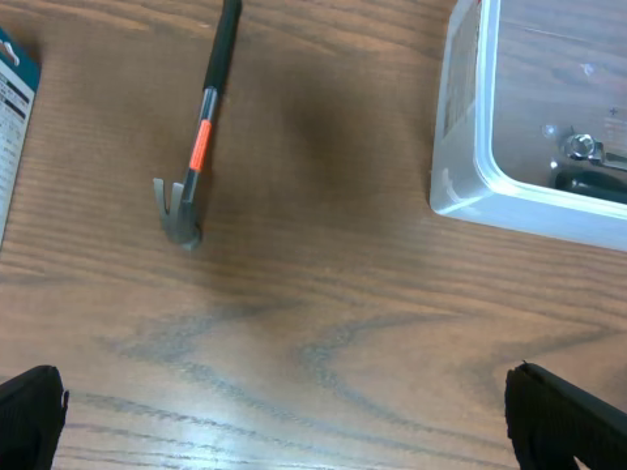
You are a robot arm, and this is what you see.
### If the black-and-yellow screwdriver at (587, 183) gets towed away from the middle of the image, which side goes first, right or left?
right

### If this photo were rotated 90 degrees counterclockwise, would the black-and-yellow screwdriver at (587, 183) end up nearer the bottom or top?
top

